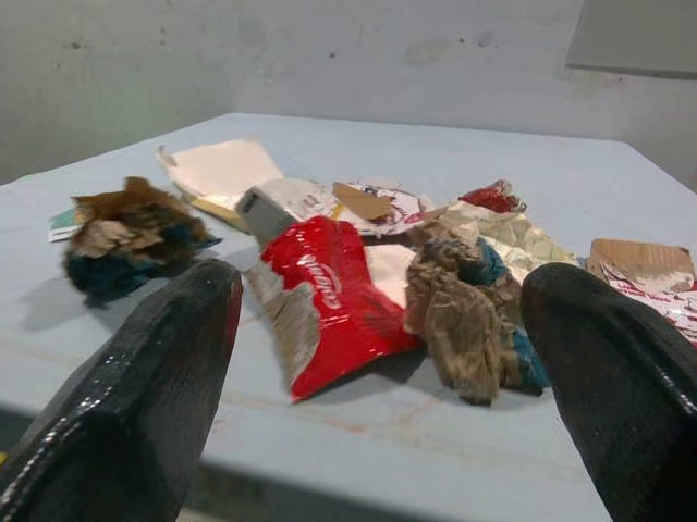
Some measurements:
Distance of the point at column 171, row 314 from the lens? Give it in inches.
The point at column 171, row 314 sits about 2.8 in away.

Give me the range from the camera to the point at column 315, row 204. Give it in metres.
0.325 m or so.

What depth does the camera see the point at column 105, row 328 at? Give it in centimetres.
Somewhere near 26.5 cm.

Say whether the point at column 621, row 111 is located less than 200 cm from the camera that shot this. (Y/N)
Y

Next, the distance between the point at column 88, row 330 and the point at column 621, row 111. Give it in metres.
Approximately 0.953 m.

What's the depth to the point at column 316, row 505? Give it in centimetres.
Its depth is about 18.9 cm.

